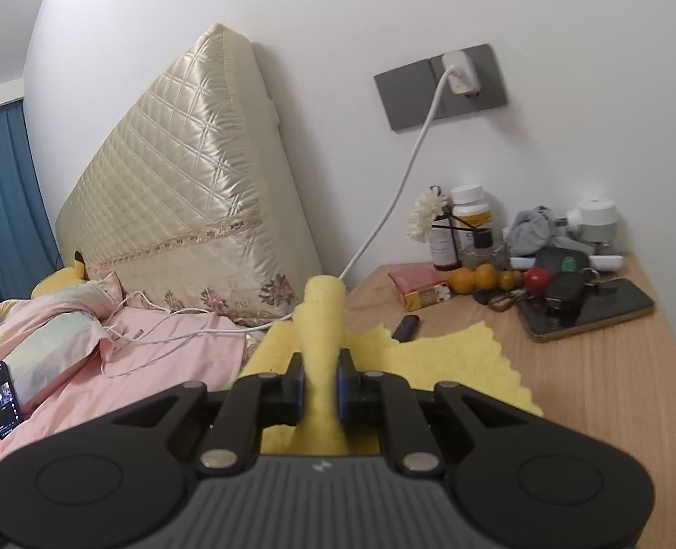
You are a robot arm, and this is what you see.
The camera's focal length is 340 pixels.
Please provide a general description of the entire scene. The photograph shows a bedroom with a bed and a wooden bedside surface set against a white wall. A black gripper in the foreground is holding a yellow cloth, while assorted small personal items rest on the wooden surface behind it.
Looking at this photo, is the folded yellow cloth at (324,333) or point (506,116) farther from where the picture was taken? Point (506,116).
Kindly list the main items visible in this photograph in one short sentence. A bed with a quilted headboard, pillows, a yellow cloth, phones, bottles, small orange fruits, a small box and a charging cable are visible.
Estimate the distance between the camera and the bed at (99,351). 51.6 cm.
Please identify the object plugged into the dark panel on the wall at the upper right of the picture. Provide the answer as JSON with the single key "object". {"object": "white charger plug"}
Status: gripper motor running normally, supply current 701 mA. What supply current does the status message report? 701 mA
